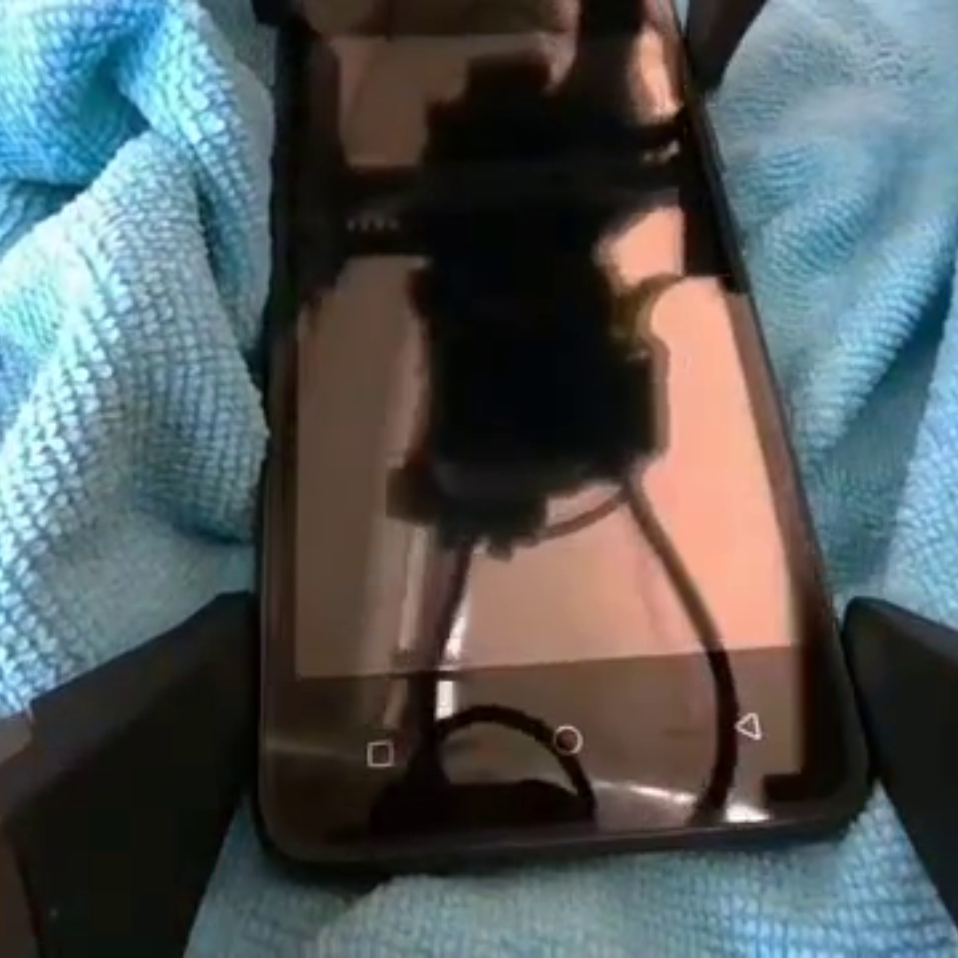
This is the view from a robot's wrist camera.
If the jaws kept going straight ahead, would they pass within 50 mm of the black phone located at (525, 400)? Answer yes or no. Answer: yes
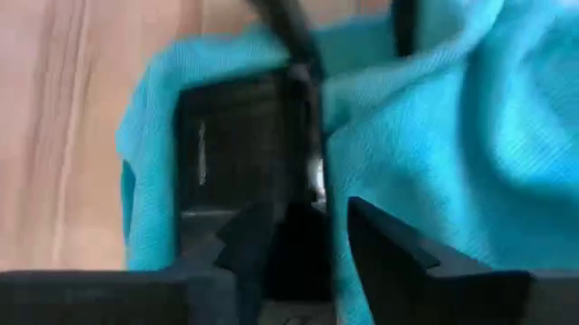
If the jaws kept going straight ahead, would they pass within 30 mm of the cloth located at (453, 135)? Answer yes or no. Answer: no
